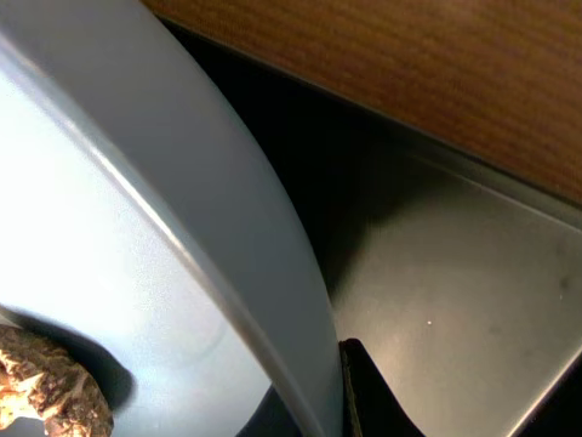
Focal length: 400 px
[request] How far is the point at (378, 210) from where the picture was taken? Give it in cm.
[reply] About 11.6cm.
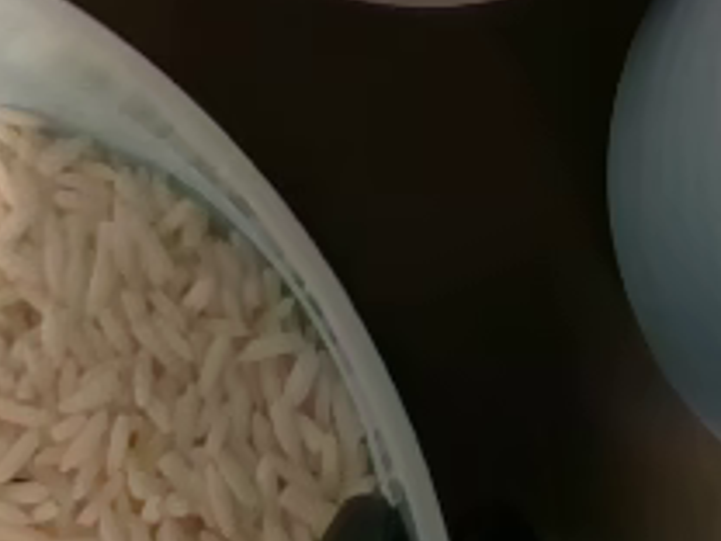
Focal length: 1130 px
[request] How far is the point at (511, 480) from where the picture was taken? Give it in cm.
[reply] About 12.2cm.
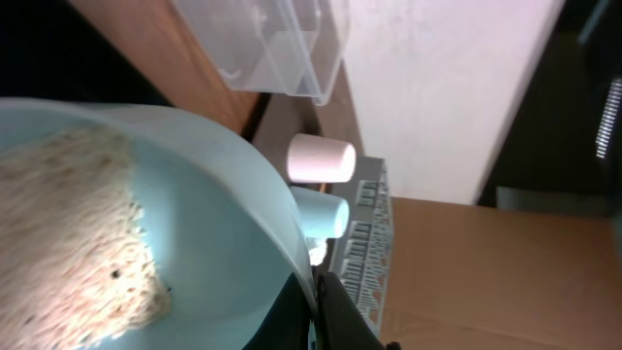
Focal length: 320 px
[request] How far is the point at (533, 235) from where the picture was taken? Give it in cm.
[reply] About 106.2cm.
